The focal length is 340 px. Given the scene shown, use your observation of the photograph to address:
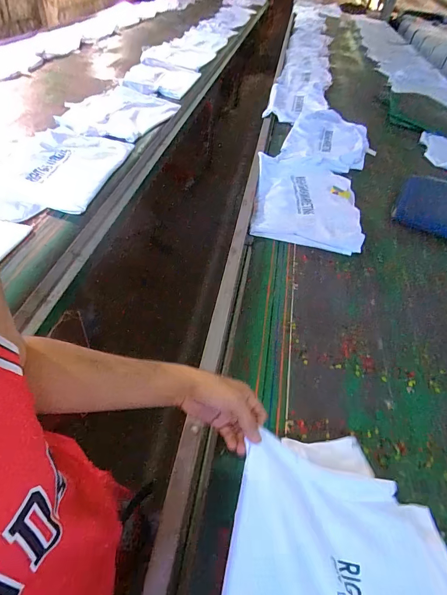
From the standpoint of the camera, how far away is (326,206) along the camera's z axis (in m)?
1.159

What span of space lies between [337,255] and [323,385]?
1.414ft

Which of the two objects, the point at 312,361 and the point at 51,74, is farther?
the point at 51,74

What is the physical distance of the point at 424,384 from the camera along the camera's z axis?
729 millimetres

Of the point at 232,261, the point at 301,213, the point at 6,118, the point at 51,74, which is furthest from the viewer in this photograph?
the point at 51,74

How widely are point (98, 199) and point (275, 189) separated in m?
0.590

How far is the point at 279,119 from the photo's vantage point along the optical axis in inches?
66.17

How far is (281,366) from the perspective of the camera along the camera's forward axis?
73.7 cm

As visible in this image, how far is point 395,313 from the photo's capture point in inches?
33.45

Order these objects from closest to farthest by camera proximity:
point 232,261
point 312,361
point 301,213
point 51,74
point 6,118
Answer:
point 312,361
point 232,261
point 301,213
point 6,118
point 51,74

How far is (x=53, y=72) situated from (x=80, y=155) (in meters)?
0.900

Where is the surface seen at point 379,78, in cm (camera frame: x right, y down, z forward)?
(100.8, -141.6, 221.7)

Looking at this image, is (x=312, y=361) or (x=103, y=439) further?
(x=312, y=361)

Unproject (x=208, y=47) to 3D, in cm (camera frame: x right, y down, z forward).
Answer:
(-10.1, -168.0, 230.4)

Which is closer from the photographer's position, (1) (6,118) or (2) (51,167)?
(2) (51,167)

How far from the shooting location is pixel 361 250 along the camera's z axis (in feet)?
3.250

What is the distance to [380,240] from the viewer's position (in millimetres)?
1027

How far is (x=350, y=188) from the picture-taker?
4.057ft

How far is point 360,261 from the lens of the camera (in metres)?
0.964

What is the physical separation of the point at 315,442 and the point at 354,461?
2.86 inches

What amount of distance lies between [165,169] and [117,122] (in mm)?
359

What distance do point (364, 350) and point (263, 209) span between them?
0.561 m

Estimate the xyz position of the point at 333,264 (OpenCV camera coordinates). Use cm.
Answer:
(30.9, -9.4, 95.9)
